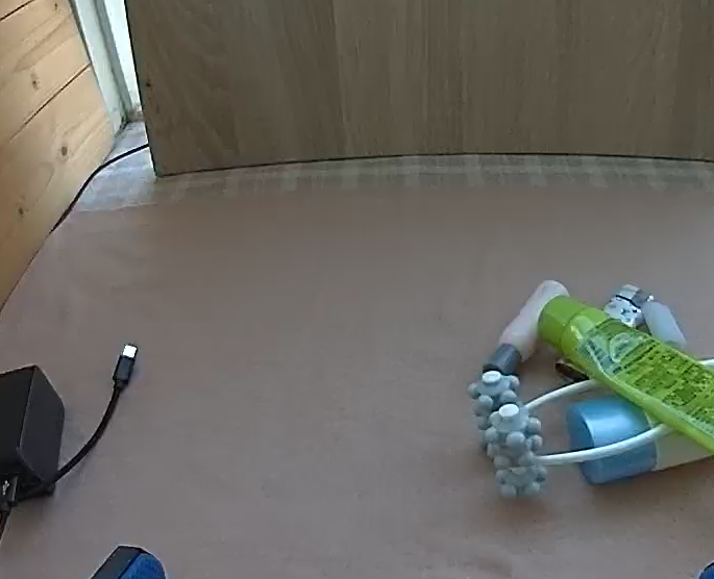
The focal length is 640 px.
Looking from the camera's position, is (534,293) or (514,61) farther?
(514,61)

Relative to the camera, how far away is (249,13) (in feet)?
1.561

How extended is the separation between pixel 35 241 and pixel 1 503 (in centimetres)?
27.5

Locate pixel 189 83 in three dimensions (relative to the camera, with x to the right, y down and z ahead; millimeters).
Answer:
(-143, -175, 511)

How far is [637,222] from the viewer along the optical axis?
0.428 metres

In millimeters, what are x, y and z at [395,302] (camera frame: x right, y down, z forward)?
(23, 8, 389)

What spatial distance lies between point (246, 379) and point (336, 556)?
0.124 m

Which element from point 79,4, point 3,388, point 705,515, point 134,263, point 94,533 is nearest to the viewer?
point 705,515

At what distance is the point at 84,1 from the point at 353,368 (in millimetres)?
475

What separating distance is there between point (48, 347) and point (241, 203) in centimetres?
18.6

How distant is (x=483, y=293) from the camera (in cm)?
38.7

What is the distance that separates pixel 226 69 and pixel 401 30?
145 millimetres

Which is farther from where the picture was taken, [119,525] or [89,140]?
[89,140]

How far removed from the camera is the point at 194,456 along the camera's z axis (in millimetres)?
321

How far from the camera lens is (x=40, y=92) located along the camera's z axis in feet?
1.643

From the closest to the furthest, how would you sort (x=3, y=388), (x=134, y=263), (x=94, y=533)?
1. (x=94, y=533)
2. (x=3, y=388)
3. (x=134, y=263)

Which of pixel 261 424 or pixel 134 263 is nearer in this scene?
pixel 261 424

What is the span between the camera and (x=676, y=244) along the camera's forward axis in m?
0.405

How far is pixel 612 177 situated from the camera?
47.4 cm

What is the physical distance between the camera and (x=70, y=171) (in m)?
0.549

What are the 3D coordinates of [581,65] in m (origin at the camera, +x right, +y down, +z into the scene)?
(0.172, -0.182, 0.465)

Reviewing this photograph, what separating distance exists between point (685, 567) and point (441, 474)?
0.124 metres

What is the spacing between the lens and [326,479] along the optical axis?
0.301 metres
